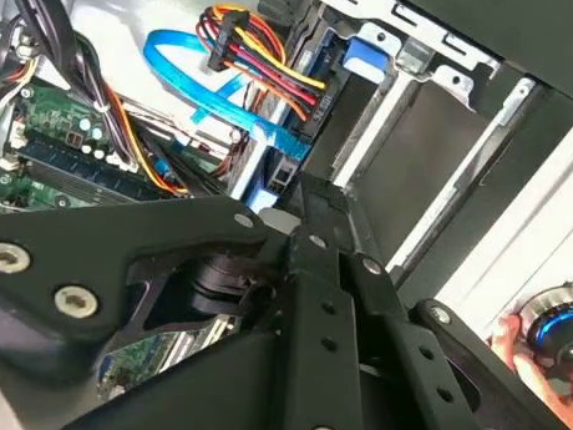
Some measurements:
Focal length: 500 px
From where the camera stands, is the point at 335,396 or the point at 265,286 closer? Reply in plain English. That would be the point at 335,396.
I'm checking: the round knob at 566,330 further than 20 centimeters from the camera? (yes/no) Yes
Camera distance of the point at 99,259? Reply in plain English. The depth is 7.8 centimeters.
